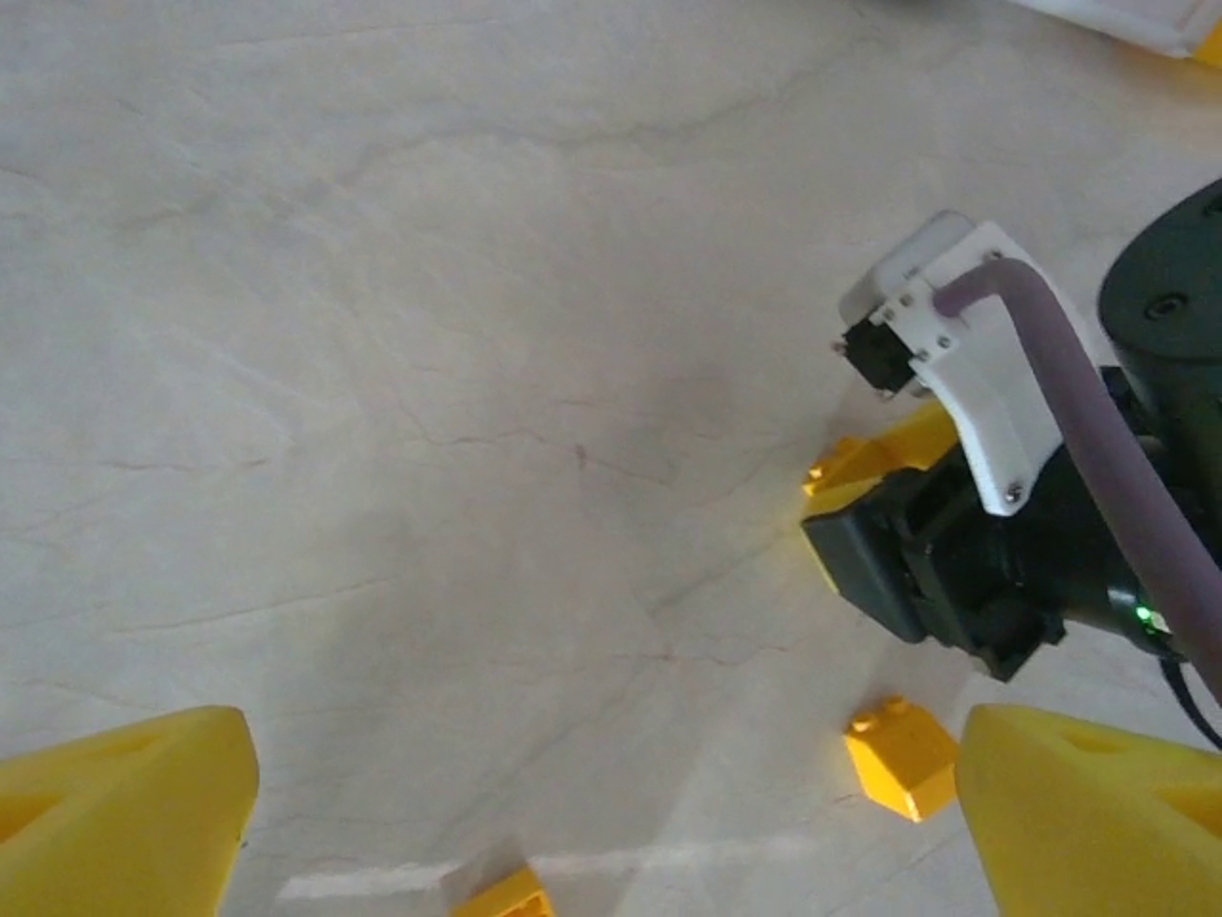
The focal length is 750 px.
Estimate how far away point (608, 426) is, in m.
0.29
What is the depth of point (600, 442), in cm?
29.1
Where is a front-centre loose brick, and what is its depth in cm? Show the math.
Position in the image: (898, 755)
Opposite edges: (877, 701), (932, 812)
Span in the image = sqrt((932 - 877)**2 + (812 - 701)**2) = 124 px
Real span ~ 4.7 cm
Distance from the camera = focal length * real span / span in the image = 750 * 4.7 / 124 = 28.4 cm
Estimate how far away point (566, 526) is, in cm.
28.4
